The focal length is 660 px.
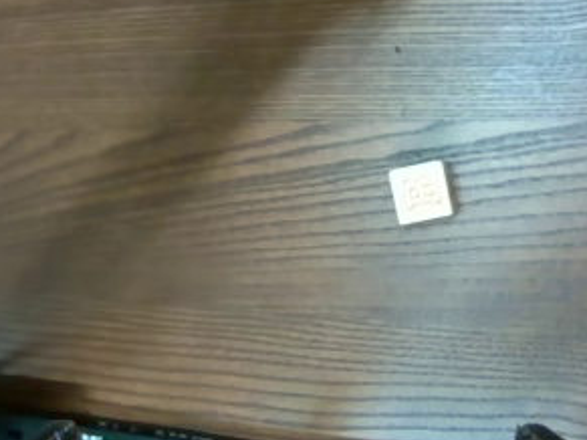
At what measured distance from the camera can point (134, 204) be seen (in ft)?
1.479

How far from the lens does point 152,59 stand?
17.29 inches

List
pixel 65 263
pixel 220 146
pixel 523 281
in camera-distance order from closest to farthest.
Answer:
pixel 523 281 → pixel 220 146 → pixel 65 263

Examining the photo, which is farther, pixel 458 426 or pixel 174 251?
pixel 174 251

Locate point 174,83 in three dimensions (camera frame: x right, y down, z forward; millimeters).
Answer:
(-79, -90, 435)

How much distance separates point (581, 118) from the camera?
1.162 feet

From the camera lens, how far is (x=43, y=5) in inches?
18.29

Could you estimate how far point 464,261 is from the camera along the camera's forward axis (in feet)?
1.246

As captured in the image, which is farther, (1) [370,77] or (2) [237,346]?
(2) [237,346]

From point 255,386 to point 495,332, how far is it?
0.157 meters

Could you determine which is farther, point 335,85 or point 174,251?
point 174,251

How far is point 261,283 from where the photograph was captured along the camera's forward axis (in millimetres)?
423

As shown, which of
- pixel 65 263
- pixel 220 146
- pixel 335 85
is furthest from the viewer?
pixel 65 263

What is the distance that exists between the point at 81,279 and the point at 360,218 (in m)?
0.209

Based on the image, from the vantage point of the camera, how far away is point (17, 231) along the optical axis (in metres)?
0.485

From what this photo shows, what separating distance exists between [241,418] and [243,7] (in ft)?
0.878

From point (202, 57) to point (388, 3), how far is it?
124mm

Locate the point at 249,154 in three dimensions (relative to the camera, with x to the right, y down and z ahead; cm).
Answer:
(-2.8, -4.2, 42.0)

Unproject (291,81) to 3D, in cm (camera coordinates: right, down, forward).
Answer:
(-0.1, -8.6, 40.7)

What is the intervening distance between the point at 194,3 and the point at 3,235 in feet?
0.741

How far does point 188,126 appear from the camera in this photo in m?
0.433

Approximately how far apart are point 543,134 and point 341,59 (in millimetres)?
125

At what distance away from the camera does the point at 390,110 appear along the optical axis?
388 millimetres
